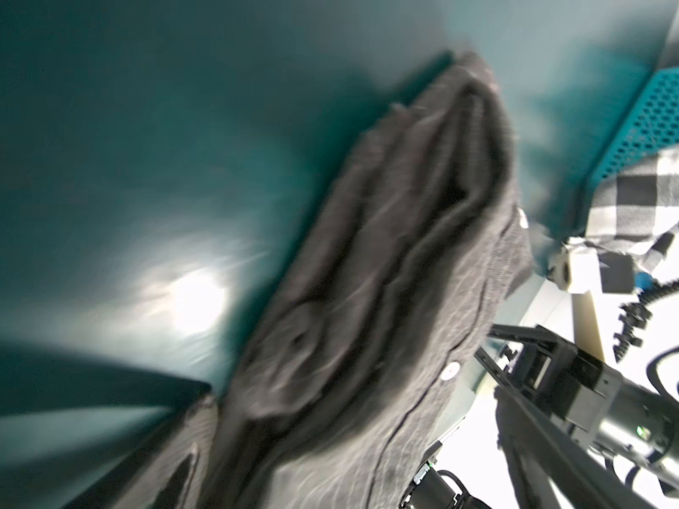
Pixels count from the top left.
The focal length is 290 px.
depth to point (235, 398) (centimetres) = 9.4
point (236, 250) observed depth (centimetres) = 7.3
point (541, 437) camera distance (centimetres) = 7.2
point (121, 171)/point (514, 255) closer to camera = point (121, 171)
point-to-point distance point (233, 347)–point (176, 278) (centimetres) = 3.1
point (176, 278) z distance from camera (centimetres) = 6.7
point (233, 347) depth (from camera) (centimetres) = 8.8
